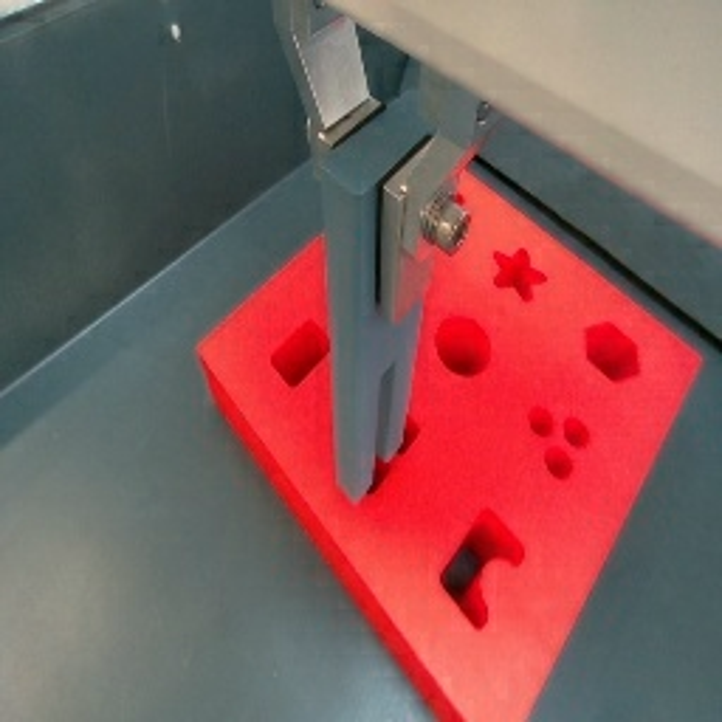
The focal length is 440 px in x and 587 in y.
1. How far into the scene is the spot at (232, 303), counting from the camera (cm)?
35.4
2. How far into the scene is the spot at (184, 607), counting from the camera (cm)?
25.6
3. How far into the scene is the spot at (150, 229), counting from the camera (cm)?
35.0
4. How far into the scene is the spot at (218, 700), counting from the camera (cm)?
23.6
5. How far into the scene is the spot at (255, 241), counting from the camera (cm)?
38.5
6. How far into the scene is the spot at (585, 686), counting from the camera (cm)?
24.4
